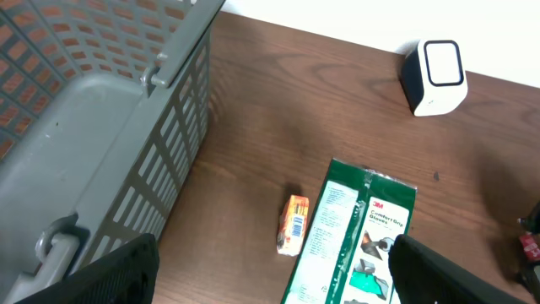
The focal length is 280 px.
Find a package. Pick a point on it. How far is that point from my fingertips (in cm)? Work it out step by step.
Where the fingertips would meet: at (268, 248), depth: about 9.5 cm
Package: at (293, 219), depth: about 36.4 cm
Ahead = object depth - fingertip depth = 36.4 - 9.5 = 26.9 cm
Right of the fingertips: about 3.0 cm
Down from the fingertips: about 5.6 cm
Straight-line distance = sqrt(ahead^2 + right^2 + down^2) = sqrt(26.9^2 + 3.0^2 + 5.6^2) = 27.6 cm
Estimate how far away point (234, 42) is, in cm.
54.5
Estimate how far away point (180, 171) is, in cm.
33.3
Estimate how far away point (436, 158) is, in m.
0.488
